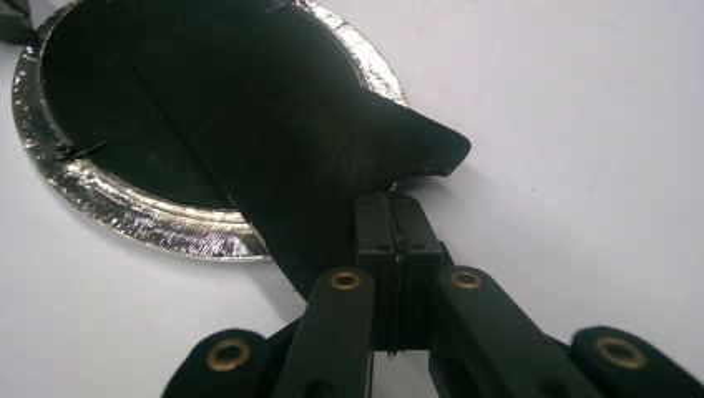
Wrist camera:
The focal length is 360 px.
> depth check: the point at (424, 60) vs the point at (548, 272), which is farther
The point at (424, 60)
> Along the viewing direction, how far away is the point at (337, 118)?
About 4.5 in
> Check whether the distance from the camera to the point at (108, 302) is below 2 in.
No
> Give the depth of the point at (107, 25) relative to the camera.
About 5.8 in
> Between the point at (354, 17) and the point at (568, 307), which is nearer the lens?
The point at (568, 307)
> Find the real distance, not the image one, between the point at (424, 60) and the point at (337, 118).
About 2.5 in
